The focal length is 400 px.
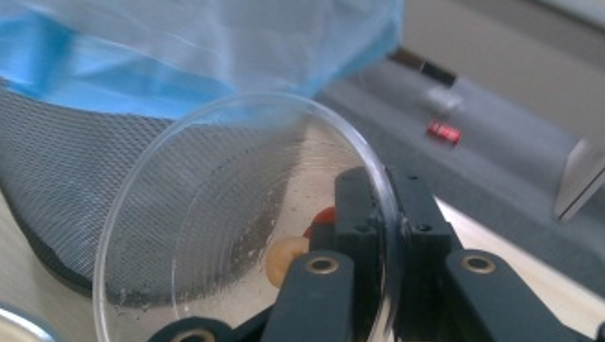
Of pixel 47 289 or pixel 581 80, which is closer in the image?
pixel 47 289

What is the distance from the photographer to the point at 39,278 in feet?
0.983

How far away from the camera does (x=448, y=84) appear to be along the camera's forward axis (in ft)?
6.702

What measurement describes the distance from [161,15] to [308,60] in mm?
52

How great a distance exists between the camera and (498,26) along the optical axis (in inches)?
49.85

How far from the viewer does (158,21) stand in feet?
0.445

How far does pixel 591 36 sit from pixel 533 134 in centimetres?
81.7

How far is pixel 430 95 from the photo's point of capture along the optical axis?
193.7 cm

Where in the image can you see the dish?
(234,237)

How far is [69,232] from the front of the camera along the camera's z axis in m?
0.239

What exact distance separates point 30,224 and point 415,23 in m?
1.427

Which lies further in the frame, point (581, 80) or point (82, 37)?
point (581, 80)

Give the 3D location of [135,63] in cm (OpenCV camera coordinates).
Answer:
(-5.5, -3.6, 13.8)

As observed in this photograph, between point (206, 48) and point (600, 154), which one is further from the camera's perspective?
point (600, 154)

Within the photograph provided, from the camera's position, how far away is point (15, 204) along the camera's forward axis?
24.0cm

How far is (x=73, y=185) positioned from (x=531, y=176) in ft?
5.774

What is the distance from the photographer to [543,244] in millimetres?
1316

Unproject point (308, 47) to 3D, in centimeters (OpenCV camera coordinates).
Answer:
(0.2, -4.6, 15.1)
